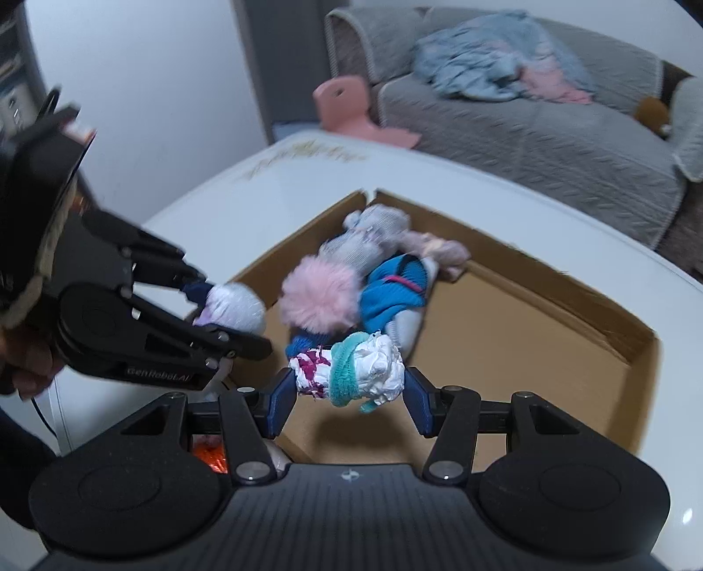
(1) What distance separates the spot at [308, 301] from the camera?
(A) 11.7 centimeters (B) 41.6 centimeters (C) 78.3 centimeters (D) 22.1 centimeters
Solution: (D) 22.1 centimeters
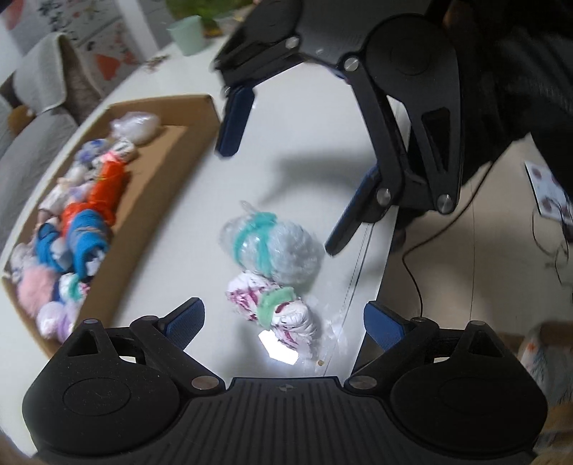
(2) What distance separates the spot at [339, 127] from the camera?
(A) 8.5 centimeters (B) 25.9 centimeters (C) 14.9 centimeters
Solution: (B) 25.9 centimeters
